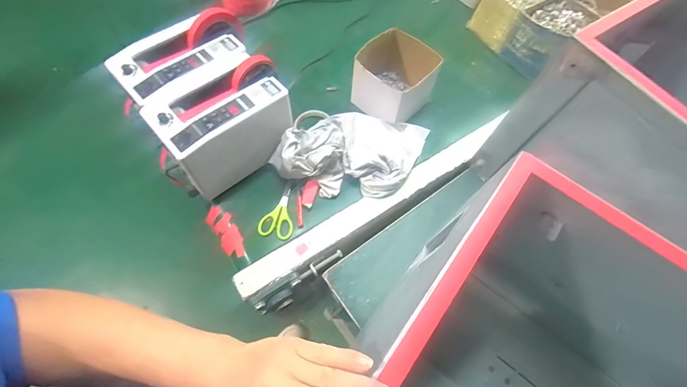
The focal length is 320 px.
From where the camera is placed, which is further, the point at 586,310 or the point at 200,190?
the point at 200,190

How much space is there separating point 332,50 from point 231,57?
0.296 m

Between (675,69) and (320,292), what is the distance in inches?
31.35

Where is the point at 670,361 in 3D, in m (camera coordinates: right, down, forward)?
(0.460, 0.236, 0.445)

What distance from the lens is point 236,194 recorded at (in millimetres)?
603

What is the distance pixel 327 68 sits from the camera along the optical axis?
0.754 meters

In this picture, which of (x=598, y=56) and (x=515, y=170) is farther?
(x=598, y=56)

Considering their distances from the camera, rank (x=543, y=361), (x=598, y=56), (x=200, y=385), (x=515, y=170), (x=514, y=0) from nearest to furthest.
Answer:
1. (x=200, y=385)
2. (x=515, y=170)
3. (x=598, y=56)
4. (x=543, y=361)
5. (x=514, y=0)

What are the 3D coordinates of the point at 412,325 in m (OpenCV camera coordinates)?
(0.051, 0.097, 0.232)

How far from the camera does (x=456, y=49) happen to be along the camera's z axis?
85.2 centimetres

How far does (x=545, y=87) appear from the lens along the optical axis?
0.443 metres

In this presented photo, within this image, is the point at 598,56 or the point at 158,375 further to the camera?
the point at 598,56

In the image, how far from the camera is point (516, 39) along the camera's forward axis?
743 mm

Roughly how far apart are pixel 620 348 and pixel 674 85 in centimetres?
45.3

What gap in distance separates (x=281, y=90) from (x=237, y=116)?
3.49 inches

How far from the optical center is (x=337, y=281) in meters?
0.547

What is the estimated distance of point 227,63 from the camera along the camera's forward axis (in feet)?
1.826

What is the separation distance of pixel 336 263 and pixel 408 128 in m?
0.311

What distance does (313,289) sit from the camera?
0.762 metres

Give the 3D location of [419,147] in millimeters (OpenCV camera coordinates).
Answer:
(157, -95, 650)

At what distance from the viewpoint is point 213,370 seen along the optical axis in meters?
0.235

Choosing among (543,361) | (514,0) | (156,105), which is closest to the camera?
(156,105)

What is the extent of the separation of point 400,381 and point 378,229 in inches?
14.85
